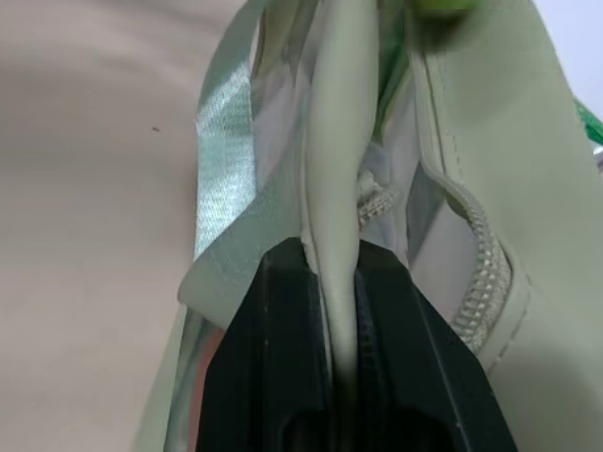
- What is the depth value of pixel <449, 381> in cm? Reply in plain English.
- The photo places pixel <449, 381> at a depth of 6.4 centimeters.
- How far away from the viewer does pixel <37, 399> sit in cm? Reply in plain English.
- The z-distance from the camera to pixel <37, 399> is 17.2 centimeters.
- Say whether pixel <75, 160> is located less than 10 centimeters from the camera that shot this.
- no
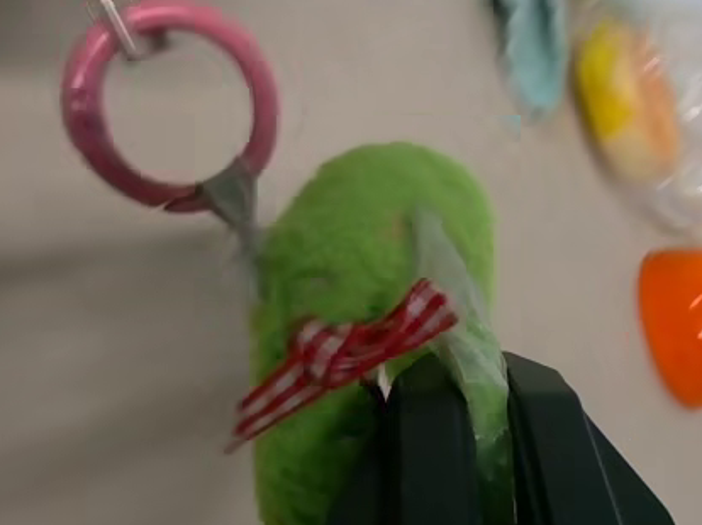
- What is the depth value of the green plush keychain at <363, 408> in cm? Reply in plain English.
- The photo places the green plush keychain at <363, 408> at a depth of 8.3 centimeters.
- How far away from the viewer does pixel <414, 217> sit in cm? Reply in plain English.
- The z-distance from the camera to pixel <414, 217> is 9.7 centimeters.
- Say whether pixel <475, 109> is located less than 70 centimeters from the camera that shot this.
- yes
